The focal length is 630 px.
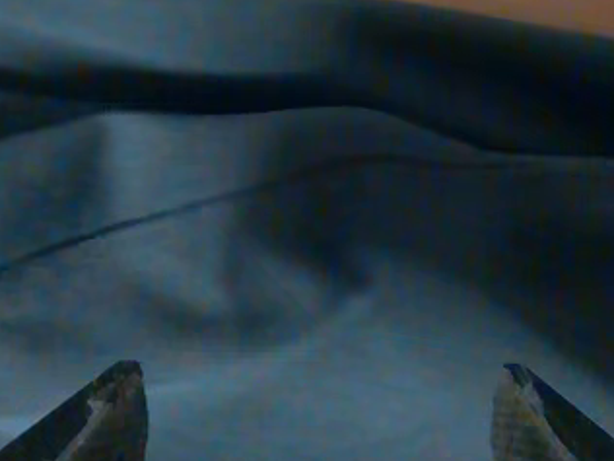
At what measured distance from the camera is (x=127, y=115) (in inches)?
5.53

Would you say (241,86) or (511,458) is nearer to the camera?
(511,458)

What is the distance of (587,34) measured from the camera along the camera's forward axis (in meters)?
0.128

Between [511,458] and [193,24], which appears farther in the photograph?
[193,24]

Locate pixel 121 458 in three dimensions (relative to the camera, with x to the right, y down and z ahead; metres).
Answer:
(-0.025, 0.031, 0.088)

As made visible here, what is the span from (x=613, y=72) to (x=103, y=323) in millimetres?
124

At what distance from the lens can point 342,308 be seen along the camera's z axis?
0.457 ft

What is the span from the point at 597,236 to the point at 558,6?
0.049 meters

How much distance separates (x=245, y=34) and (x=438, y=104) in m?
0.044

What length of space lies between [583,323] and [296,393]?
0.064 metres

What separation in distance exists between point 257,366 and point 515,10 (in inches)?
3.79

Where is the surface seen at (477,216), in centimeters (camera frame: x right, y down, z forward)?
(3.6, -0.3, 13.3)

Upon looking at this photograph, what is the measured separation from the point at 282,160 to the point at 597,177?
0.066 metres

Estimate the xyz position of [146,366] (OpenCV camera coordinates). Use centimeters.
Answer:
(-3.7, 3.1, 15.0)

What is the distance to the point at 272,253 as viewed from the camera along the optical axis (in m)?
0.140

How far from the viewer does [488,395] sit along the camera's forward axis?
0.456 feet

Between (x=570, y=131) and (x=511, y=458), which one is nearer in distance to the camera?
(x=511, y=458)

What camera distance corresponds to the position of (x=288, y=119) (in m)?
0.136

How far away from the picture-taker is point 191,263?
0.470ft

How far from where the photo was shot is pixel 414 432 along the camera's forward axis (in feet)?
0.470

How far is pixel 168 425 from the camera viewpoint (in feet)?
0.499
